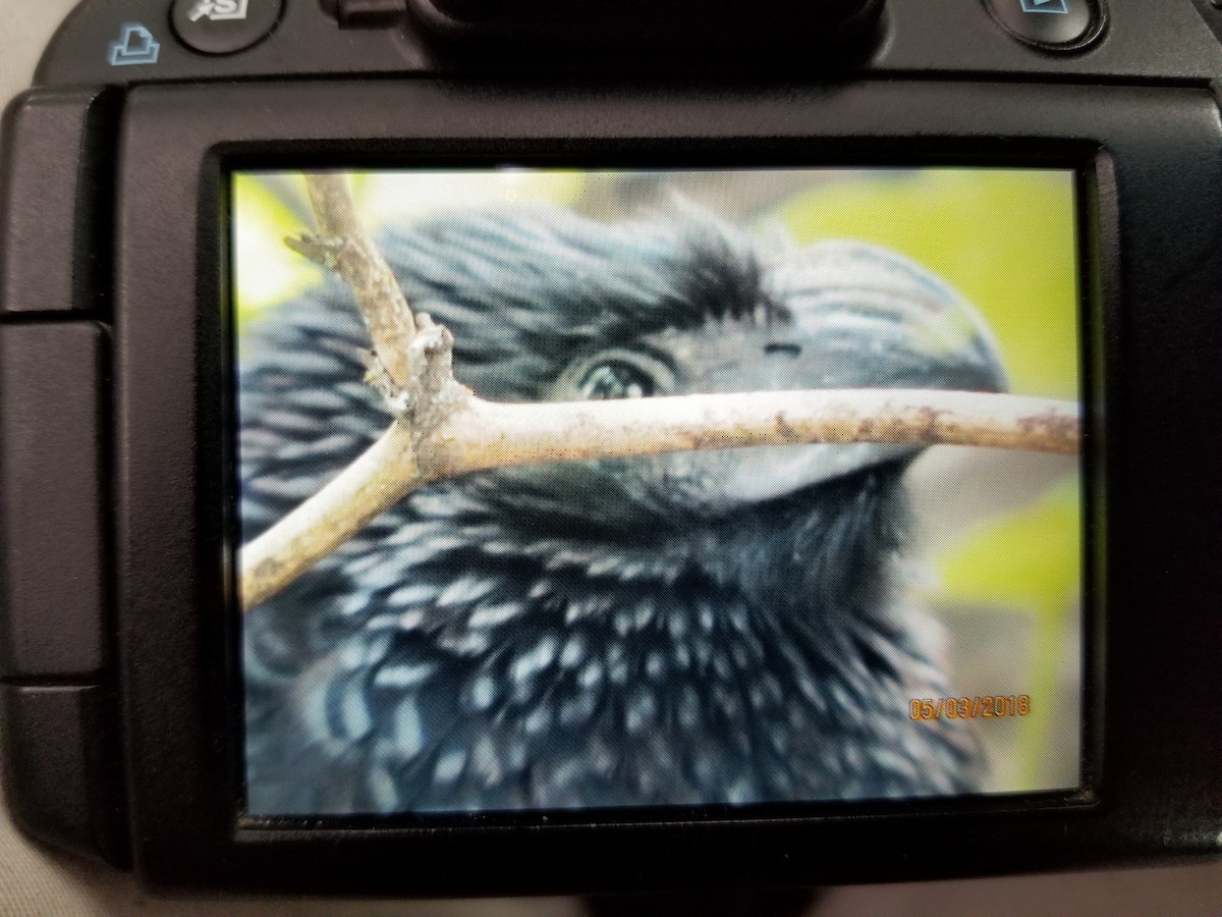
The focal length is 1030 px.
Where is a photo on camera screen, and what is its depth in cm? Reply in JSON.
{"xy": [665, 545], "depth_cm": 6.8}
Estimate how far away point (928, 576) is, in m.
0.07
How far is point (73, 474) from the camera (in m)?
0.07
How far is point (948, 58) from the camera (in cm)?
7.0
